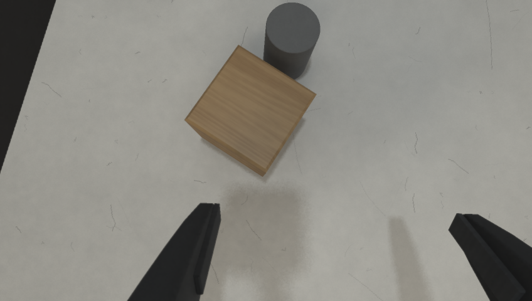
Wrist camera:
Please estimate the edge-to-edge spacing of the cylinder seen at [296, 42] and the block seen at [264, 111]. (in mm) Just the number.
14

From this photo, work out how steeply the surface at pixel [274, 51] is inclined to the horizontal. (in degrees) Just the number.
90

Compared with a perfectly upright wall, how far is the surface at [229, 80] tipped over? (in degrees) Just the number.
90

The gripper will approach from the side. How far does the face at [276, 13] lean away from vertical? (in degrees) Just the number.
90

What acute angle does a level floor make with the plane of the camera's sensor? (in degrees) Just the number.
8

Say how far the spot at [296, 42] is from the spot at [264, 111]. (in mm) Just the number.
48

